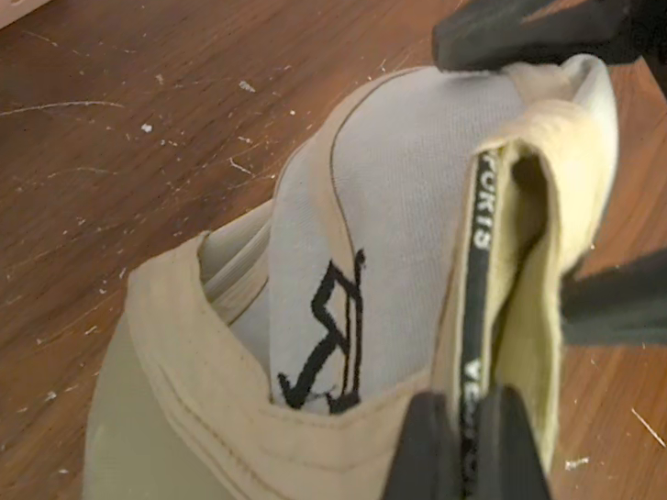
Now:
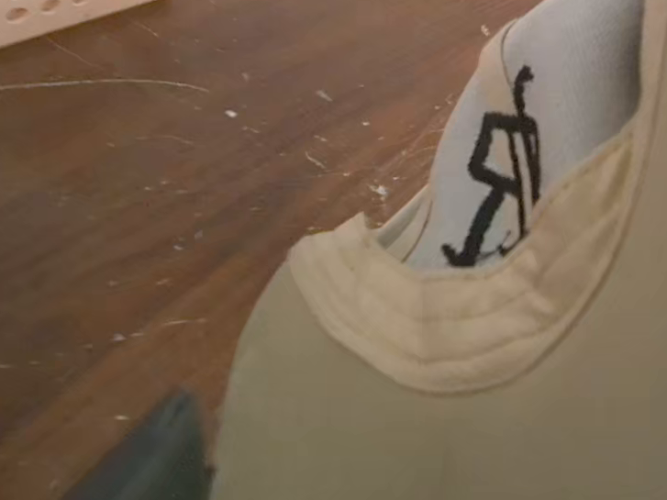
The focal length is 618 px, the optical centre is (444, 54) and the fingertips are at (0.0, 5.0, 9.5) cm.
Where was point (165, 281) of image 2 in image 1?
[93, 329]
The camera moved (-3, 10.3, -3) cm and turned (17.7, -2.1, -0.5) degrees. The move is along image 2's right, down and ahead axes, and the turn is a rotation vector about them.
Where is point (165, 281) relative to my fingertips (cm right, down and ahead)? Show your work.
In image 1: (93, 329)
Lens distortion: small
Without the rotation = (93, 329) rotated by (-17.7, 2.1, 0.5) degrees = (46, 590)
Disparity in y = 590 - 281 = 309 px
Pixels from centre = 590 - 54 = 536 px
Depth = (focal length * move down - pixels from centre * move ahead) / disparity = (618 * 10.3 - 536 * (-3)) / 309 = (6365.4 - (-1608)) / 309 = 7973.4 / 309 = 25.8 cm
Right of the camera ≈ -11.6 cm
Down from the camera ≈ 8.8 cm
From the fingertips = (right, down, depth) - fingertips = (-11.6, 8.8, 25.8) - (0.0, 5.0, 9.5) = (-11.6, 3.8, 16.3) cm
Between the fingers? no
